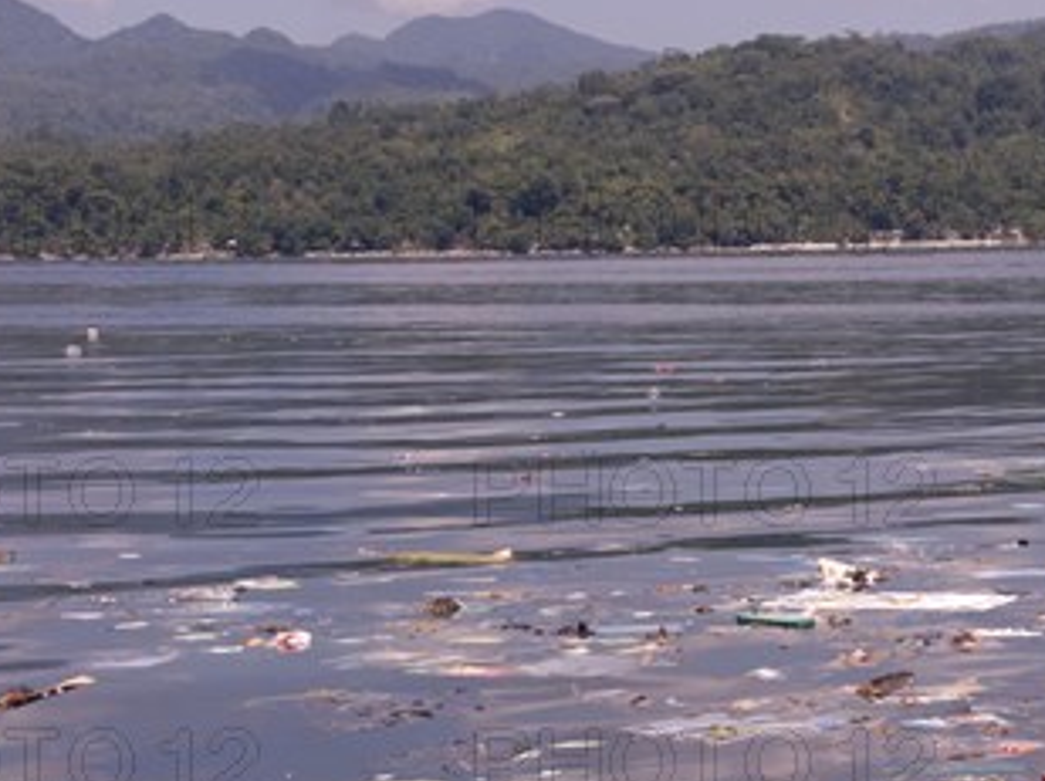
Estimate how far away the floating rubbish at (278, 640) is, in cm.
1305.5
